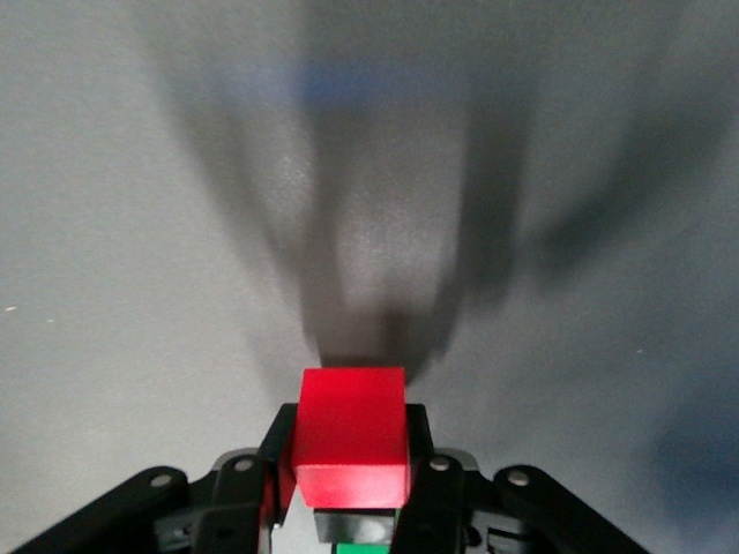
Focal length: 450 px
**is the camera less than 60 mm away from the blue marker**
blue marker not found

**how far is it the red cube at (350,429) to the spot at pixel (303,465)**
roughly 17 mm

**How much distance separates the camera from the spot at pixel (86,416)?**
roughly 202 mm

